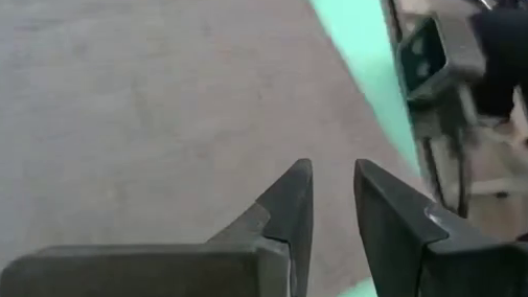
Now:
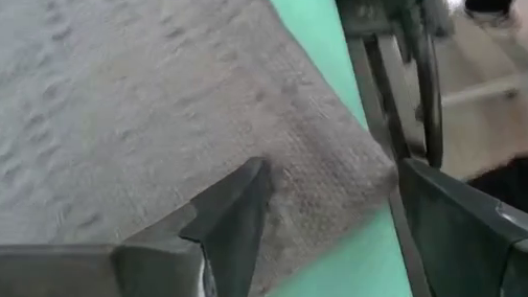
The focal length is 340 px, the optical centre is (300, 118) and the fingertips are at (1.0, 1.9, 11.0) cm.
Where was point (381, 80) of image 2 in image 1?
[431, 164]
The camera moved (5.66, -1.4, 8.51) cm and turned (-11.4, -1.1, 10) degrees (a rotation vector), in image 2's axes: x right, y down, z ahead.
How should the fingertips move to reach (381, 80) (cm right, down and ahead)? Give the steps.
In image 1: (431, 164)
Lens distortion: small
Without the rotation = (431, 164) rotated by (11.4, 1.1, -10) degrees = (439, 72)
Shift in x = 439 - 381 = 58 px
Pixels from centre = 439 - 300 = 139 px
Depth = (focal length · move right - pixels from centre · move ahead) / shift = (340 · 5.66 - 139 · 8.51) / 58 = (1924.4 - 1182.89) / 58 = 741.51 / 58 = 12.8 cm
Right of the camera = (x - centre x) · depth / focal length = (381 - 300) · 12.8 / 340 = 3.0 cm
Down from the camera = (y - centre y) · depth / focal length = (80 - 118) · 12.8 / 340 = -1.4 cm
From the fingertips = (right, down, depth) - fingertips = (3.0, -1.4, 12.8) - (1.0, 1.9, 11.0) = (2.0, -3.3, 1.8) cm
Between the fingers? no
